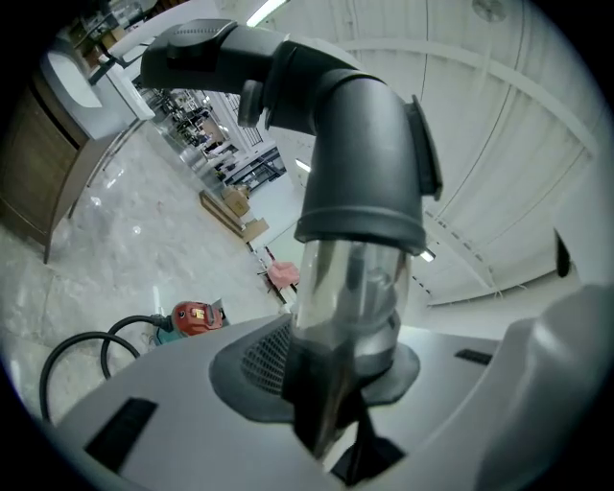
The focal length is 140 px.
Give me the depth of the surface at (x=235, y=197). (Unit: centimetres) 454.2 centimetres or so.
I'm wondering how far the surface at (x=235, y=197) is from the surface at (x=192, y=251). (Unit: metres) The distance is about 3.489 metres.
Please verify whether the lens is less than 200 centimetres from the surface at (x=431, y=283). No.
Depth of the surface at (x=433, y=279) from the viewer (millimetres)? Roughly 2569 millimetres.
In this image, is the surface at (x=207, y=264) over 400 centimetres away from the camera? No.
